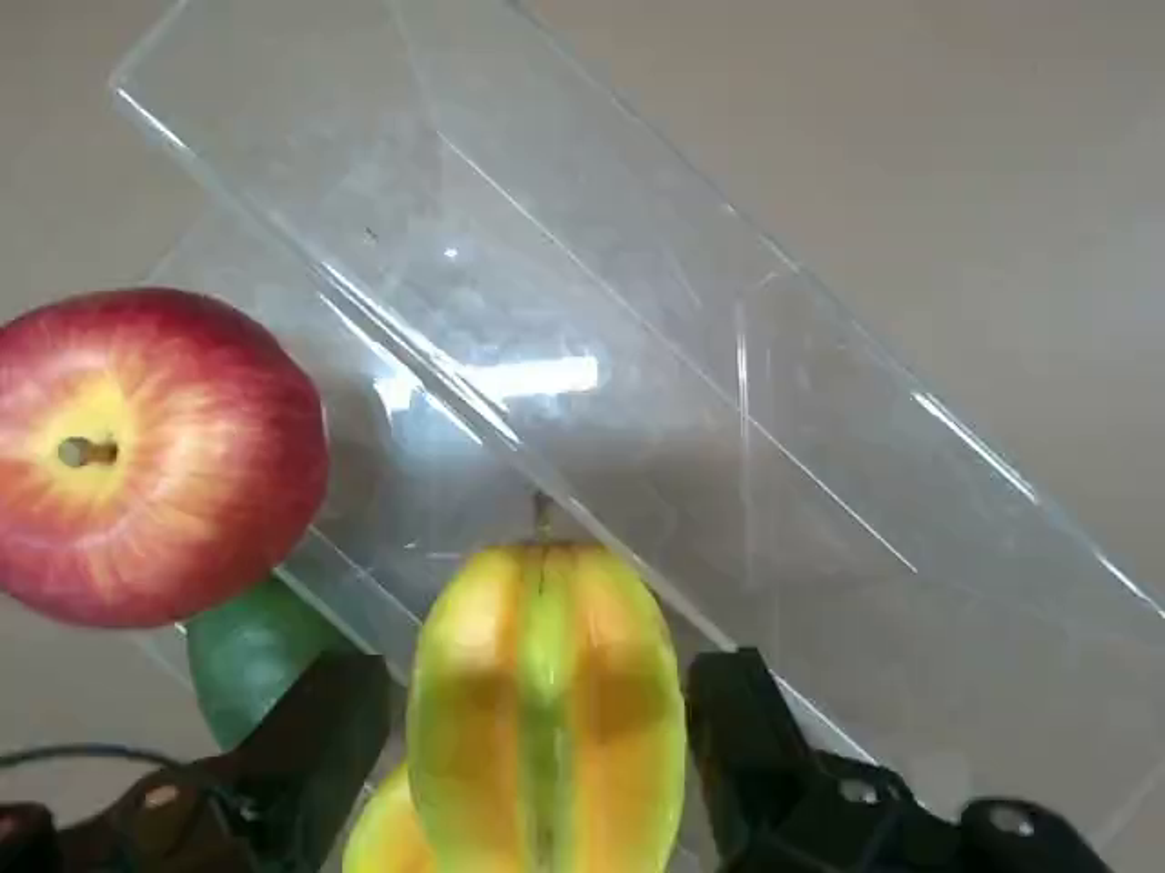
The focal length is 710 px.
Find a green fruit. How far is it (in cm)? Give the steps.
Location: (255, 657)
Endpoints: (196, 695), (308, 604)
Span in the image = √((308 - 196)² + (695 - 604)²) = 144 px
Physical span ≈ 4.5 cm
Depth = focal length · physical span / span in the image = 710 · 4.5 / 144 = 22.2 cm
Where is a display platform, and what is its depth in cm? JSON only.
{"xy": [729, 419], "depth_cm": 30.8}
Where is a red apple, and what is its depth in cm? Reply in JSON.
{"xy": [155, 453], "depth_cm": 14.4}
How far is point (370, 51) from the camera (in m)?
0.297
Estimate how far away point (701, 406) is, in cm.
30.7
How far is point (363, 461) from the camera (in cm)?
30.2
